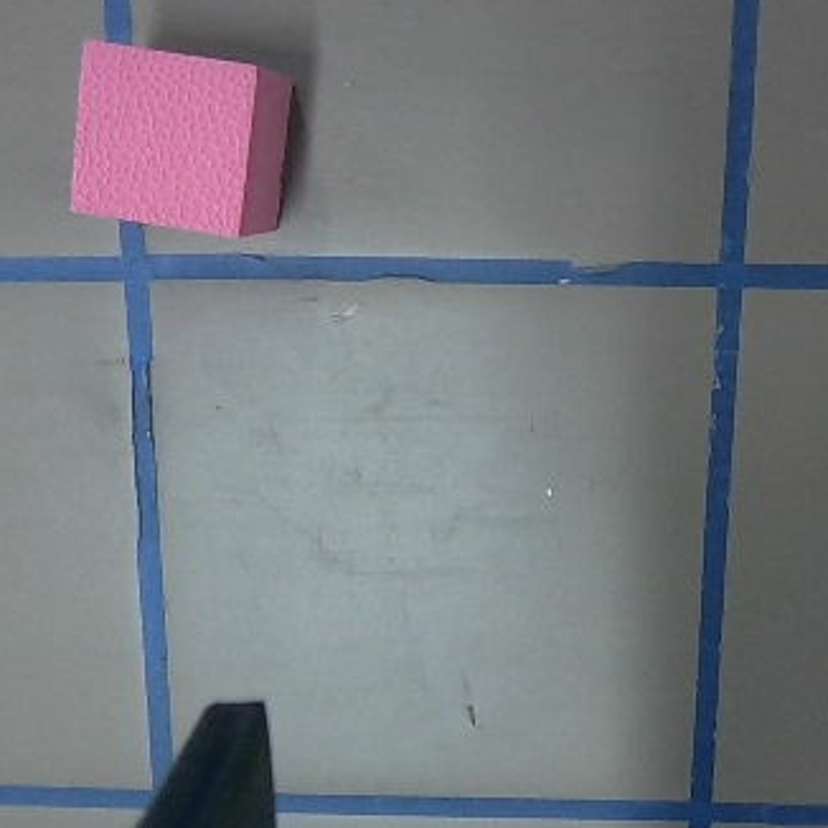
Q1. Left/right offset of the pinkish-red block seen at x=179, y=133 with respect to the end effector? In mm, please. No need to be exact. Use a full sentence.
A1. I need to move sideways to line up with the pinkish-red block seen at x=179, y=133, and the move is 143 mm left.

Q2. Does pointing the jaws straight at the pinkish-red block seen at x=179, y=133 require an upward or a downward shift in the gripper camera image? Use a full sentence.
A2. In image space, the end effector points at the pinkish-red block seen at x=179, y=133 after moving up.

